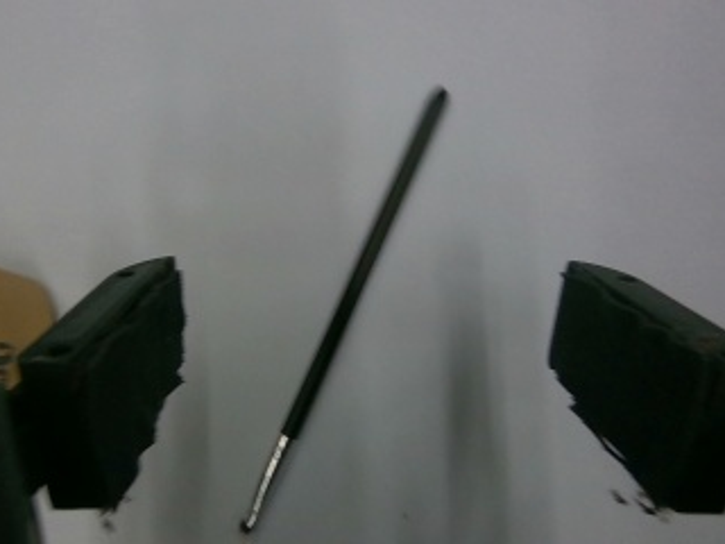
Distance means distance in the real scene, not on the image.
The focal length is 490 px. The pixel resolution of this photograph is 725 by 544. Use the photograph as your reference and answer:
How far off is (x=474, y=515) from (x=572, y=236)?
84mm

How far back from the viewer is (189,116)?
16.4 cm

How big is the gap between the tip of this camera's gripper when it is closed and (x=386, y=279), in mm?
38

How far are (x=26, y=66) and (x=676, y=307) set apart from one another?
0.216m

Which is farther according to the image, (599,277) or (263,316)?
(263,316)

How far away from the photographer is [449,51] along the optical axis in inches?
6.05

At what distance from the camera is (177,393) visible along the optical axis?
6.17 inches

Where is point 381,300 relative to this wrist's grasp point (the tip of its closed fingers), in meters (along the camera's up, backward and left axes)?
(-0.001, -0.037, -0.006)

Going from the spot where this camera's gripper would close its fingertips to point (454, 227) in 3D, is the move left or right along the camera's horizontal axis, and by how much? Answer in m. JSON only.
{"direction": "right", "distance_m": 0.027}

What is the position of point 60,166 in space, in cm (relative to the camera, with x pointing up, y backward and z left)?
(3.8, -17.0, 11.0)

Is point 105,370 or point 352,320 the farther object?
point 352,320

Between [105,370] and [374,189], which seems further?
[374,189]

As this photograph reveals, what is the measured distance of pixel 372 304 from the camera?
15.1 centimetres

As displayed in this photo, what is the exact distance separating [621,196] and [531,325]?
0.145ft

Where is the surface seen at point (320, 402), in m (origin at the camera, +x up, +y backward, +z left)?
(-0.040, -0.150, 0.013)

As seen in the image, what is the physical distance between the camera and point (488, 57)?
0.499 ft

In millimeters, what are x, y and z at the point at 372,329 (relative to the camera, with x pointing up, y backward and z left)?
(-18, -150, -3)

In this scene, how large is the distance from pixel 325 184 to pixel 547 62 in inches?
2.95

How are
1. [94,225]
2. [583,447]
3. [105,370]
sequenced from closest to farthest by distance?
[105,370], [583,447], [94,225]

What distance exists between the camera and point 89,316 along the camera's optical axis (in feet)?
0.236

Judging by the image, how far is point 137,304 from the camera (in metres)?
0.080

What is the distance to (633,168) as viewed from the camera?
0.473 ft

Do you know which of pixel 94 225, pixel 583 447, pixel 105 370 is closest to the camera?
pixel 105 370

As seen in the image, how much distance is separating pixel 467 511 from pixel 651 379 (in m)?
0.087

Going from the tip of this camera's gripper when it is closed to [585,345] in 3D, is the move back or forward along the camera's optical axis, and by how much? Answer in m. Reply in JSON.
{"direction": "back", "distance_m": 0.025}

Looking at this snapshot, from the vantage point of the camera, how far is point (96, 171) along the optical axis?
0.549ft
